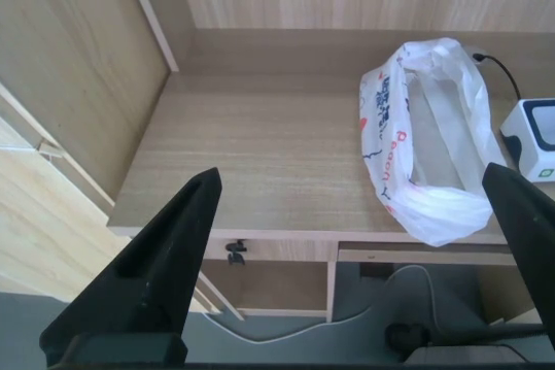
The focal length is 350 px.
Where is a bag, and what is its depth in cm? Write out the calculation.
Pixel: (429, 144)
Opposite edges: (363, 159), (490, 127)
Apparent size = sqrt((490 - 363)**2 + (159 - 127)**2) = 131 px
Actual size ~ 18.6 cm
Depth = focal length * actual size / apparent size = 350 * 18.6 / 131 = 49.7 cm
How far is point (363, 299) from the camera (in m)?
1.068
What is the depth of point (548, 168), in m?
0.460
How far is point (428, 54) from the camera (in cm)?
54.9
